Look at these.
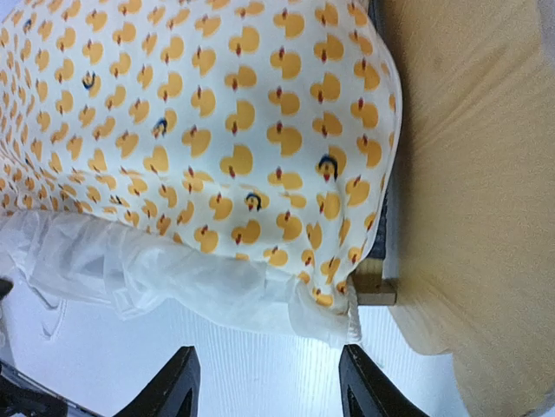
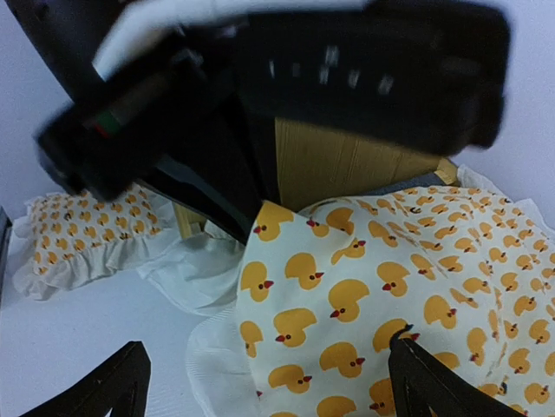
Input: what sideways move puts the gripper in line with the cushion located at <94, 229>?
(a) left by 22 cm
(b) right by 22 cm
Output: a
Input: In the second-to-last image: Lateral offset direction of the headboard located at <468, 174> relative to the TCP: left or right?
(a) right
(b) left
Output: a
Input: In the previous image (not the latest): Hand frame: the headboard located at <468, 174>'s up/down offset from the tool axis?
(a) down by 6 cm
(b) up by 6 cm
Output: b
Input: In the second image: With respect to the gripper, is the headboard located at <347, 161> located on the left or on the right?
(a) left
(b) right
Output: b
